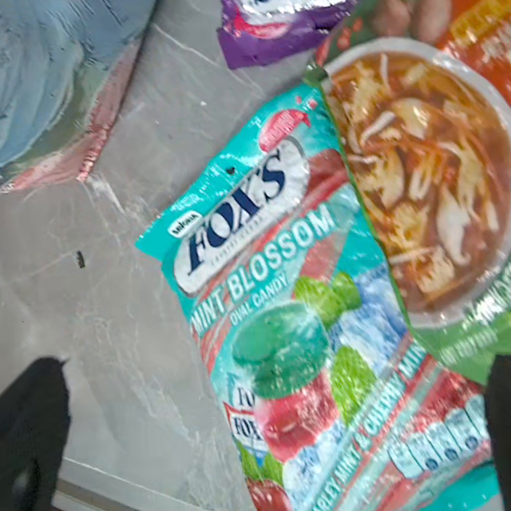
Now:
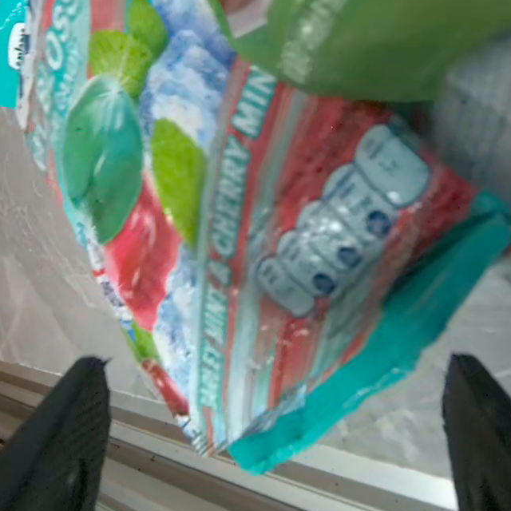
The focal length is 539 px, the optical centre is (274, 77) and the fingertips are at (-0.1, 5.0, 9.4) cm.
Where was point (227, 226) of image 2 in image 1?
[377, 418]
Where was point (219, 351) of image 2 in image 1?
[340, 487]
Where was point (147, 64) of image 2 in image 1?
[340, 309]
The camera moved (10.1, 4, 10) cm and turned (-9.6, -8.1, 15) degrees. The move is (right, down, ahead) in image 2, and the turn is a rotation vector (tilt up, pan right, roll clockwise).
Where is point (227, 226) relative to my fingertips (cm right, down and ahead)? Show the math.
Match in image 1: (377, 418)
Lens distortion: small
With the camera's turn undone = (377, 418) rotated by (9.6, 8.1, -15) degrees = (518, 271)
Parallax in x = 518 − 227 = 291 px
Pixels from centre = 518 − 274 = 244 px
Depth = (focal length × move right − pixels from centre × move ahead) / parallax = (539 × 10.1 − 244 × 10) / 291 = (5443.9 − 2440) / 291 = 3003.9 / 291 = 10.3 cm
Right of the camera = (x − centre x) × depth / focal length = (227 − 274) × 10.3 / 539 = -0.9 cm
Down from the camera = (y − centre y) × depth / focal length = (226 − 77) × 10.3 / 539 = 2.8 cm
Offset = (right, down, depth) − fingertips = (-0.9, 2.8, 10.3) − (-0.1, 5.0, 9.4) = (-0.8, -2.2, 0.9) cm
Would the fingertips close on that exact spot? no
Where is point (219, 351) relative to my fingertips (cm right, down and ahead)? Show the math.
Match in image 1: (340, 487)
Lens distortion: small
With the camera's turn undone = (340, 487) rotated by (9.6, 8.1, -15) degrees = (495, 335)
Parallax in x = 495 − 219 = 276 px
Pixels from centre = 495 − 274 = 221 px
Depth = (focal length × move right − pixels from centre × move ahead) / parallax = (539 × 10.1 − 221 × 10) / 276 = (5443.9 − 2210) / 276 = 3233.9 / 276 = 11.7 cm
Right of the camera ≈ -1.2 cm
Down from the camera ≈ 5.6 cm
Offset = (right, down, depth) − fingertips = (-1.2, 5.6, 11.7) − (-0.1, 5.0, 9.4) = (-1.1, 0.6, 2.3) cm
Would the fingertips close on that exact spot? no
